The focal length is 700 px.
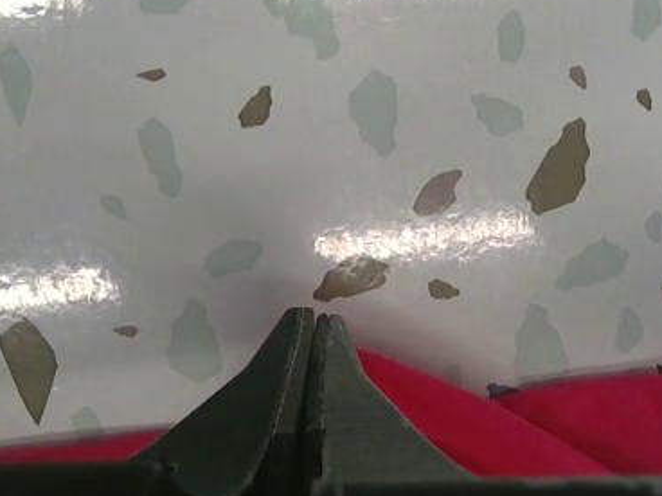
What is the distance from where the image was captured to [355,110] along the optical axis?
15.9cm

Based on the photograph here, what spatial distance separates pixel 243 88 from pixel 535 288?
91 millimetres

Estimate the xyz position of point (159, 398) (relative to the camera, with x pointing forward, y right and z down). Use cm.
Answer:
(17.6, -4.2, 3.7)

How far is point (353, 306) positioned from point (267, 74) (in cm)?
6.1

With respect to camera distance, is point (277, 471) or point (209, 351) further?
point (209, 351)

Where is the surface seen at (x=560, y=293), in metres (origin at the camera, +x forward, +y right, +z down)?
(0.185, 0.061, 0.012)

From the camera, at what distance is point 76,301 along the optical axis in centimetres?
16.4

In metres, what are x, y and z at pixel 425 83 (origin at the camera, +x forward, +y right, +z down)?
(0.160, 0.022, -0.038)

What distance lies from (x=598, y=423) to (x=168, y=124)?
13.9 centimetres

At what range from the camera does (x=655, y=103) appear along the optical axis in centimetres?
17.1

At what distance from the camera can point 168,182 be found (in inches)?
6.21

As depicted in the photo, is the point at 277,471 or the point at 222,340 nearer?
the point at 277,471

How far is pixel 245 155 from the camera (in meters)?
0.159

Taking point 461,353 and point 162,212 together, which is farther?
point 461,353

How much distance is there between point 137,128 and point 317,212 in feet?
0.147

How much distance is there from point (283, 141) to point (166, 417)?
0.247 feet

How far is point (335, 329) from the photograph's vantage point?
5.14 inches

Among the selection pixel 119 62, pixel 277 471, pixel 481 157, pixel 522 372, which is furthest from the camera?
pixel 522 372

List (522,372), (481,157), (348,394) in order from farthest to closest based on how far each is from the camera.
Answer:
(522,372), (481,157), (348,394)

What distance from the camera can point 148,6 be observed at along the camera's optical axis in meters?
0.145

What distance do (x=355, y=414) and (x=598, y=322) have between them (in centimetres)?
12.1

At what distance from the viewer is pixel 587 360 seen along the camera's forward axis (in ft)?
0.635

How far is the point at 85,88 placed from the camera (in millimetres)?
148
